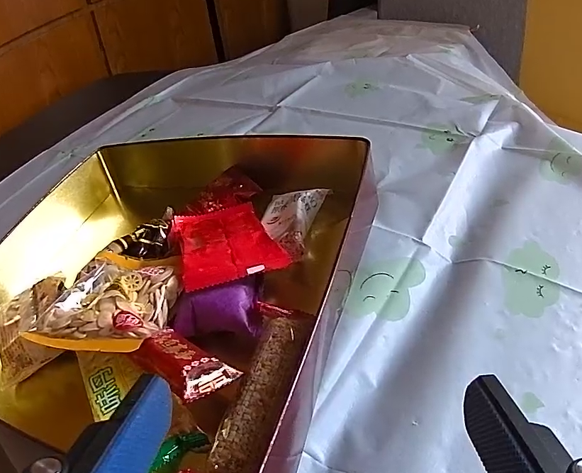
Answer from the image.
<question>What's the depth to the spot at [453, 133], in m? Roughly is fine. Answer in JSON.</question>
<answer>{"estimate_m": 0.41}</answer>
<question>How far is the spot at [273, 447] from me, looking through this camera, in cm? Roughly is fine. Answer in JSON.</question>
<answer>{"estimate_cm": 15}</answer>
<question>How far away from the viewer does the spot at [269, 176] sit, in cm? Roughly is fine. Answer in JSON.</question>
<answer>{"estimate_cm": 37}</answer>
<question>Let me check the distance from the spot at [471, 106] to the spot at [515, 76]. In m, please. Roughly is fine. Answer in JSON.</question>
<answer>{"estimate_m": 0.52}</answer>
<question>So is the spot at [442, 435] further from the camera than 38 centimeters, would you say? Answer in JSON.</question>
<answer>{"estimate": false}</answer>
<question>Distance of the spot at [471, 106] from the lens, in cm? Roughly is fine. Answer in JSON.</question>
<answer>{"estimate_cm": 45}</answer>
